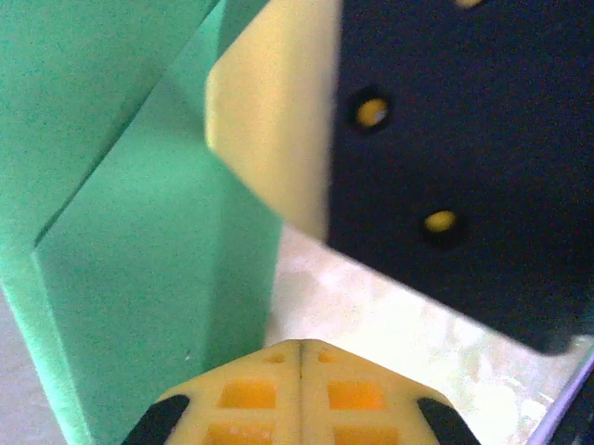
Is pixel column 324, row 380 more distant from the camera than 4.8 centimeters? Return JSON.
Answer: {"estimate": true}
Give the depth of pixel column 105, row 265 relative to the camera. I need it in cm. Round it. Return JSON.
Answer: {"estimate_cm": 7}
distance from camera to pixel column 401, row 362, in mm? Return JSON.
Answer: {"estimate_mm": 129}
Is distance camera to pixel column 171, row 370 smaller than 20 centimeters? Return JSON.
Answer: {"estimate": true}
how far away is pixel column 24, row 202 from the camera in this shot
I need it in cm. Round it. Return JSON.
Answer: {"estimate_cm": 6}
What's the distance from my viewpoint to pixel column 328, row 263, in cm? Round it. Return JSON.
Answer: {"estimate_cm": 10}
